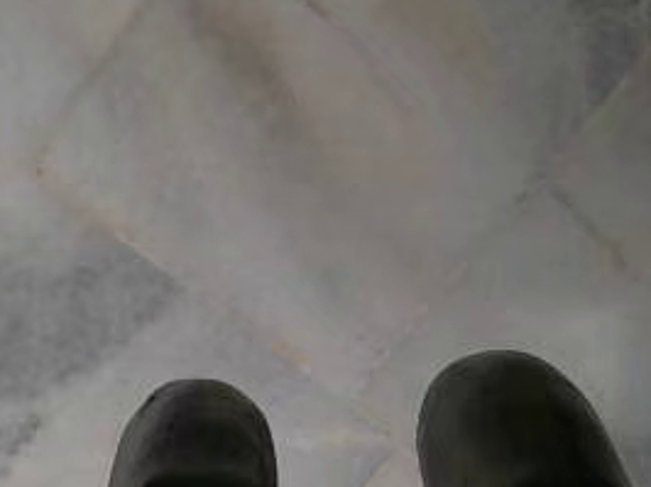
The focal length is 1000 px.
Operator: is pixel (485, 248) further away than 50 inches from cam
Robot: no
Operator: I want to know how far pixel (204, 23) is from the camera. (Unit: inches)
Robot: 26.6 inches
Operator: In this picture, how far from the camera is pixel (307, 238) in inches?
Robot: 25.8 inches
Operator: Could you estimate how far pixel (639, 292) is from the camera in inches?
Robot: 25.0 inches
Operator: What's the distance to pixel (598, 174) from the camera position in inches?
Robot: 25.4 inches
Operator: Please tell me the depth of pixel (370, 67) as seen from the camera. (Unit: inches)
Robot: 26.1 inches
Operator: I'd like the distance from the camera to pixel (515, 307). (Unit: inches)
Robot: 25.2 inches
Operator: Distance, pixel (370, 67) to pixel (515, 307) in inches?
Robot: 7.1 inches
